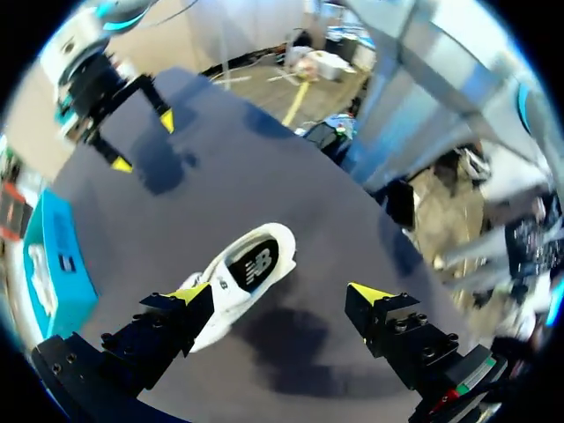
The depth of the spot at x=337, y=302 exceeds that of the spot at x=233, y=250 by 6.2 cm.
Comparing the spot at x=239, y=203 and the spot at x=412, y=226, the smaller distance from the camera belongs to the spot at x=239, y=203.
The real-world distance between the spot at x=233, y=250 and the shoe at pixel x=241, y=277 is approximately 4.7 cm.
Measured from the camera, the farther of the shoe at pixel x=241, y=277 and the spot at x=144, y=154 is the spot at x=144, y=154.
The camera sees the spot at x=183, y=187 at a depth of 35.3 cm.
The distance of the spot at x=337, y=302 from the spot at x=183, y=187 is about 38.5 cm.
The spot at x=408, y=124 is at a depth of 39.8 cm.
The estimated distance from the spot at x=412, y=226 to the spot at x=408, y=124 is 62.5 cm.
